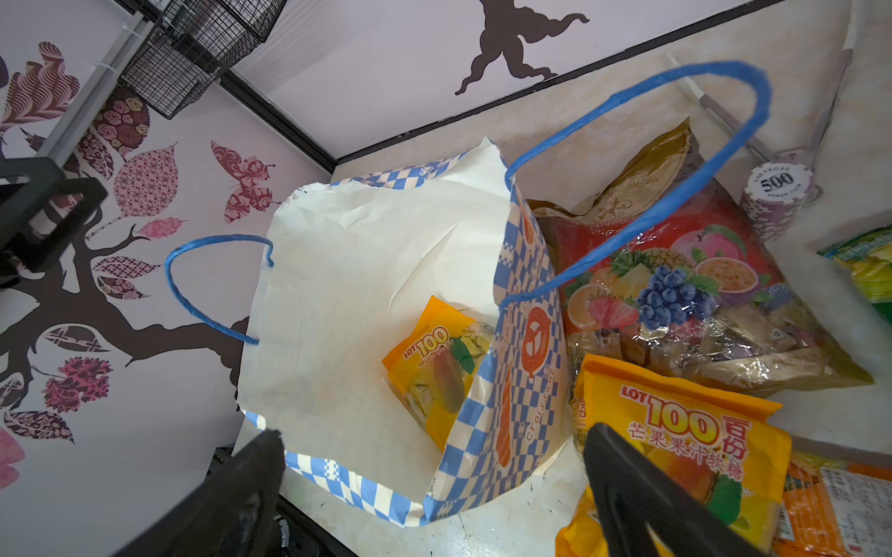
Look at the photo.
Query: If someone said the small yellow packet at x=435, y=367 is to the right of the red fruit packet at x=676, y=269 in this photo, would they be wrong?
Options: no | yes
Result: yes
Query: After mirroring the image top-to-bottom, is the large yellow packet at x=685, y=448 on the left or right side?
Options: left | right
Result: right
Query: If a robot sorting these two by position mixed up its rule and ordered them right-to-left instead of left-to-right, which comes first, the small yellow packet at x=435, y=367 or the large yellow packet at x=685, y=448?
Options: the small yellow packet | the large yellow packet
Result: the large yellow packet
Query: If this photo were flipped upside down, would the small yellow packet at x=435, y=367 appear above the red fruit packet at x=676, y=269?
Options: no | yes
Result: yes
